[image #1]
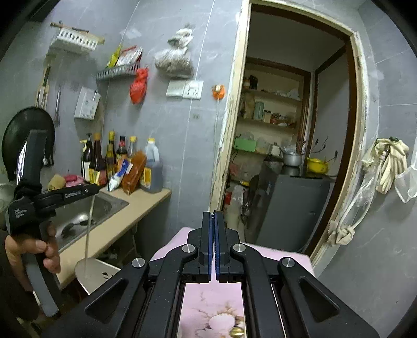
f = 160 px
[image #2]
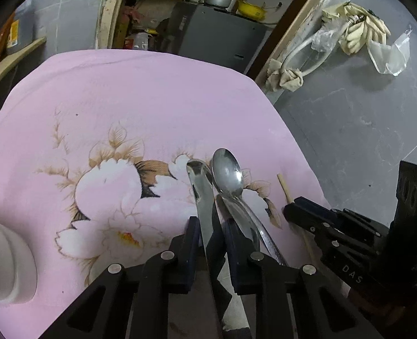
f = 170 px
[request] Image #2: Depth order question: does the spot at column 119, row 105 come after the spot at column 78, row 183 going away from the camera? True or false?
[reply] true
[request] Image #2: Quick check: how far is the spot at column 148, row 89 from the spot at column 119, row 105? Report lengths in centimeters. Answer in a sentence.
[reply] The direct distance between the spot at column 148, row 89 and the spot at column 119, row 105 works out to 4.7 cm.
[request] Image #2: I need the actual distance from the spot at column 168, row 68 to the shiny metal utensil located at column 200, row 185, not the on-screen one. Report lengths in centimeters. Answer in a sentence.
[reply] Taking depth into account, the spot at column 168, row 68 and the shiny metal utensil located at column 200, row 185 are 20.4 cm apart.
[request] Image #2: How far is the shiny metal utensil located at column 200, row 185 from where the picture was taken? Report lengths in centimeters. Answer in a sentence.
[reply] From the lens, the shiny metal utensil located at column 200, row 185 is about 14.0 cm away.
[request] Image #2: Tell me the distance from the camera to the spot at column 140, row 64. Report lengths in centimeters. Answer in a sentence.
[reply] The camera is separated from the spot at column 140, row 64 by 21.2 cm.
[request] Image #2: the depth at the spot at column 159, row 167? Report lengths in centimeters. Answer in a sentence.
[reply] The range from the camera to the spot at column 159, row 167 is 13.3 cm.
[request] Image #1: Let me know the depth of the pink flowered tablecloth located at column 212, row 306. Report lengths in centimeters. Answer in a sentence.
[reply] From where the picture was taken, the pink flowered tablecloth located at column 212, row 306 is about 25.5 cm away.
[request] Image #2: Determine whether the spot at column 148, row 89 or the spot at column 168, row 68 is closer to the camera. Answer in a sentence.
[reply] Out of the spot at column 148, row 89 and the spot at column 168, row 68, closest to the camera is the spot at column 148, row 89.
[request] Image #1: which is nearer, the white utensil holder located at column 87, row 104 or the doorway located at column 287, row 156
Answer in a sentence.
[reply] From the camera's viewpoint, the closer of the white utensil holder located at column 87, row 104 and the doorway located at column 287, row 156 is the white utensil holder.
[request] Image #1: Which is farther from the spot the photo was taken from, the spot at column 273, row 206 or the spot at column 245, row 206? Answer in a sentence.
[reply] Of the two, the spot at column 273, row 206 and the spot at column 245, row 206, the farther is the spot at column 245, row 206.
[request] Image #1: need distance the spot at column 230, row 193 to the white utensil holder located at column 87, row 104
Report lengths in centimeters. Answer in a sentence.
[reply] The segment joining the spot at column 230, row 193 and the white utensil holder located at column 87, row 104 has a length of 145.6 cm.
